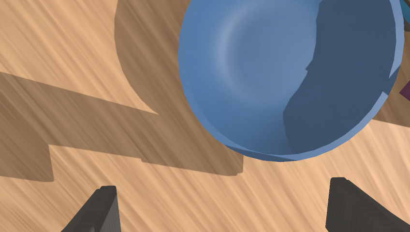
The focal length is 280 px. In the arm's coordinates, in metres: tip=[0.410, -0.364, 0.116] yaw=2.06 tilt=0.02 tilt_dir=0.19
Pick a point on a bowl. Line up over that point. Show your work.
Bowl: pixel (289, 71)
Spot straight below the gripper: (218, 169)
Error right in the image ≈ 0.032 m
Error up in the image ≈ 0.049 m
Image right, in the arm's axes = (cos(yaw), sin(yaw)) = (cos(2.06), sin(2.06)) = (-0.470, 0.883)
Image up, in the arm's axes = (-sin(yaw), cos(yaw)) = (-0.883, -0.470)
Move = error right · image right + error up · image up = 0.032 · (-0.470, 0.883) + 0.049 · (-0.883, -0.470) = (-0.058, 0.005) m
Goal = tip + move = (0.410, -0.364) + (-0.058, 0.005) = (0.352, -0.359) m
Length of the move = √((-0.058)² + 0.005²) = 0.058 m
Lined up to begin with (within 0.02 m)? 0.058 ≥ 0.02, so no
